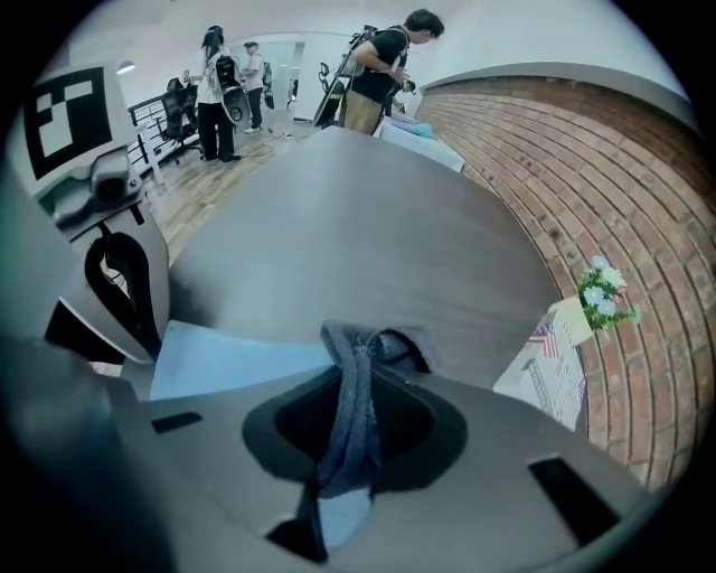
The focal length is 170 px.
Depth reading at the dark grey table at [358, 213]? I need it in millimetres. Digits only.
222

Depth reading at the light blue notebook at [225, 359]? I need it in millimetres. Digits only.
94

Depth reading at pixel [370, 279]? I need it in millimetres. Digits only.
170

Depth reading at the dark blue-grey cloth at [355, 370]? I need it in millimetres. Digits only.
93

